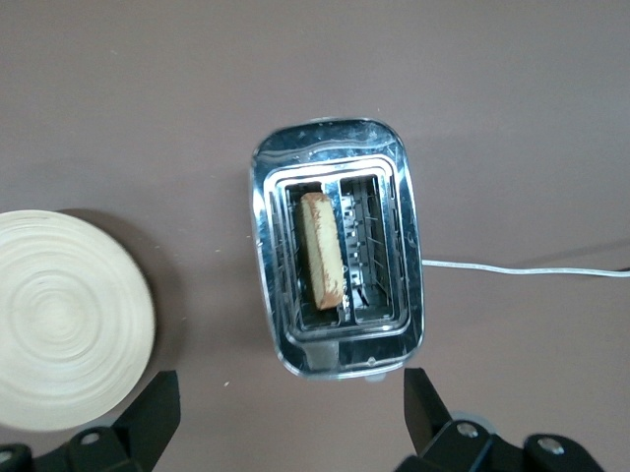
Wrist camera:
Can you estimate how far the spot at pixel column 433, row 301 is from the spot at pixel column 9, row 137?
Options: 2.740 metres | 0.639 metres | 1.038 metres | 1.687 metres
0.639 metres
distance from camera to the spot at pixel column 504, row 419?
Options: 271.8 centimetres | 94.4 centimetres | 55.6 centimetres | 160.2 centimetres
55.6 centimetres
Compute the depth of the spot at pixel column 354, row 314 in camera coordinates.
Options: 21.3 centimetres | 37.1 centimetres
37.1 centimetres
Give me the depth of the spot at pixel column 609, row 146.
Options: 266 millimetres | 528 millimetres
528 millimetres
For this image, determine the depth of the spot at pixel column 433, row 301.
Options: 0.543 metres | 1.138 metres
0.543 metres
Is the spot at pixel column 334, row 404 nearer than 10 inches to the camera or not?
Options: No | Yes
No
